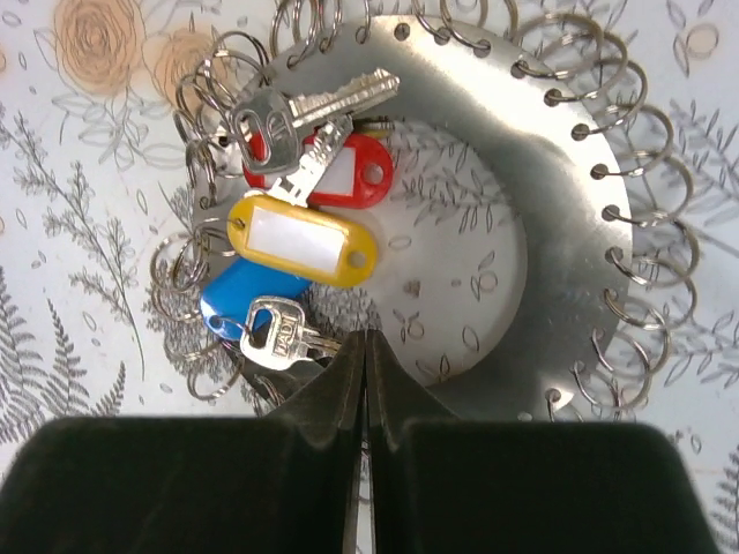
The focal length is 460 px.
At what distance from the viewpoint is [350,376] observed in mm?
101

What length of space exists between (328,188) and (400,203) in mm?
23

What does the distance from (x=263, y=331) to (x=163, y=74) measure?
0.318 ft

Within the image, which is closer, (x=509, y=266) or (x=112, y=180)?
(x=509, y=266)

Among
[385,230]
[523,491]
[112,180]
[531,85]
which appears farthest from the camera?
[112,180]

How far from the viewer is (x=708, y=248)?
124mm

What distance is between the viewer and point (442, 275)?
0.476ft

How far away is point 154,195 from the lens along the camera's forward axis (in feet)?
0.551

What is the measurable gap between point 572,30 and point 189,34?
12.1 cm

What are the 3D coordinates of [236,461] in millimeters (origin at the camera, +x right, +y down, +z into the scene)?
(-9, 13, 32)

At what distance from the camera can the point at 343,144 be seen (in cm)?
13.5

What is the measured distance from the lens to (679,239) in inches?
4.93

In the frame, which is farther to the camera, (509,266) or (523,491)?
(509,266)

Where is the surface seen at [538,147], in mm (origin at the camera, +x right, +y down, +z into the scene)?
(48, -39, 129)

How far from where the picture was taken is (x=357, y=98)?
0.130 metres

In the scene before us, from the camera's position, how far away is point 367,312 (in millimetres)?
154

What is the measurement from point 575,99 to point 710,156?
0.038 metres
